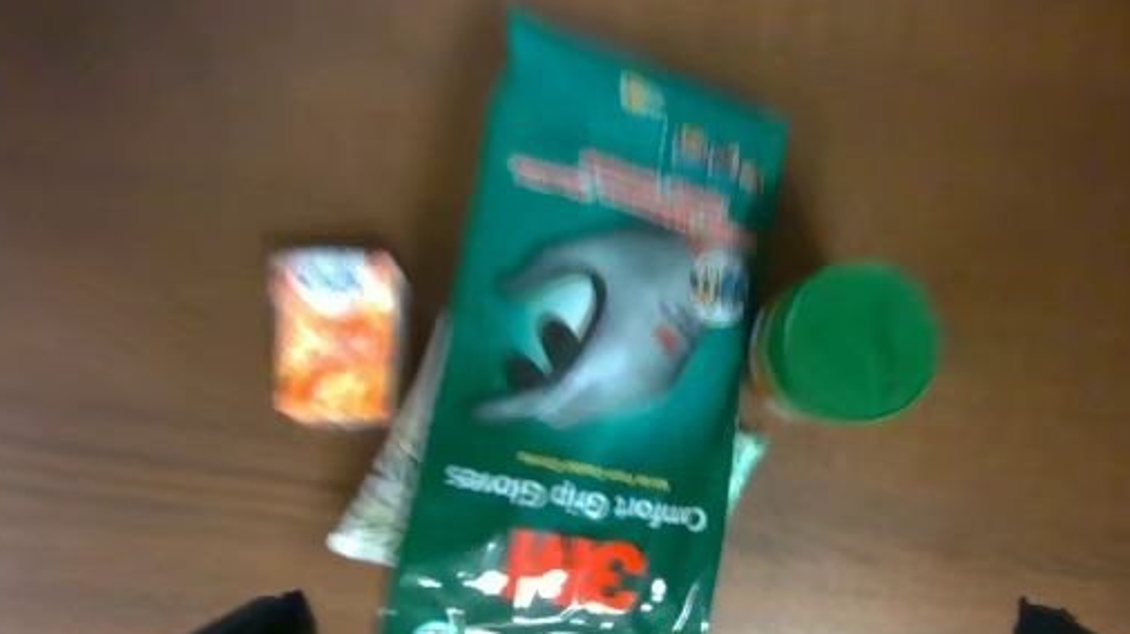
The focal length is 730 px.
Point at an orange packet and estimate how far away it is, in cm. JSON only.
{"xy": [333, 284], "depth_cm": 32.2}
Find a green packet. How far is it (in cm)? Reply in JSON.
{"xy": [557, 563], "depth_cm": 29.2}
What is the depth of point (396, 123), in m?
0.353
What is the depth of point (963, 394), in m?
0.382
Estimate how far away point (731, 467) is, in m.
0.327
